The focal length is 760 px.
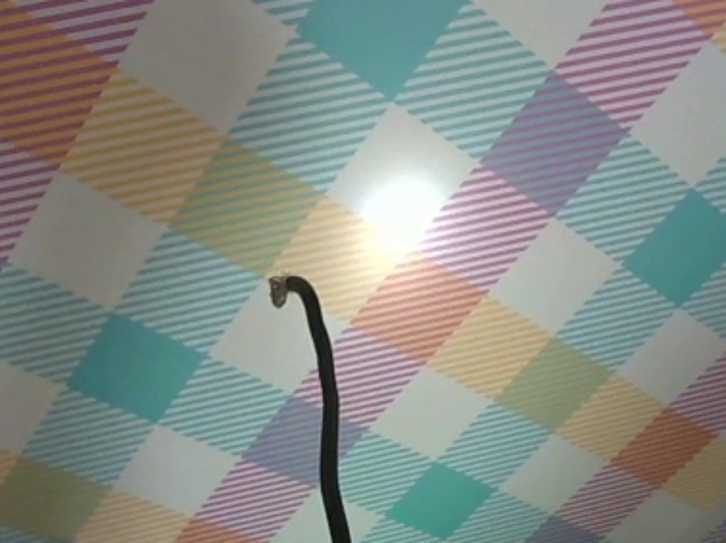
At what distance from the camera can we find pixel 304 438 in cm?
70.6

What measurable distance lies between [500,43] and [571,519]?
54.1cm

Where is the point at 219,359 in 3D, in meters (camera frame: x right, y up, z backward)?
(-0.123, -0.076, -0.646)

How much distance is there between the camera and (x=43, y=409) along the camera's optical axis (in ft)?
2.092

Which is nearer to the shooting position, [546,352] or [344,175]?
[344,175]

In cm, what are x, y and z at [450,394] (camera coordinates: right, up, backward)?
(8.3, -11.7, -71.3)

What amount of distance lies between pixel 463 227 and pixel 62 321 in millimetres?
334

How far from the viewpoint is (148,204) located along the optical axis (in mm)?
567

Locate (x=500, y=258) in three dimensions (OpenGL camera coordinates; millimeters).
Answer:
(117, 11, -648)

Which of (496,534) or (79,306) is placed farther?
(496,534)

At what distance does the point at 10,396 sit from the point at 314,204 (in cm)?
30.5

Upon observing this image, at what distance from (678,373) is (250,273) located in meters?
0.444

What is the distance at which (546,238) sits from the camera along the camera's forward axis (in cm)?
64.8

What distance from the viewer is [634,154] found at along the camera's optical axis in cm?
62.3

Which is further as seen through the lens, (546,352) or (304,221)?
(546,352)

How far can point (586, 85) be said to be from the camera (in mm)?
587

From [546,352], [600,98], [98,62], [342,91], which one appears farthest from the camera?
[546,352]

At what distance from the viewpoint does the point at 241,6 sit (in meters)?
0.514

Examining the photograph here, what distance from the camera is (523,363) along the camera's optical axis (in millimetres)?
711

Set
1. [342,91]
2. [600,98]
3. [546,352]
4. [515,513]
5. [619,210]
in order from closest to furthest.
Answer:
1. [342,91]
2. [600,98]
3. [619,210]
4. [546,352]
5. [515,513]

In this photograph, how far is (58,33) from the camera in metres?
0.501

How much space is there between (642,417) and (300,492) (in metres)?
0.361

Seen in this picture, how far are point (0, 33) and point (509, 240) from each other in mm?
410
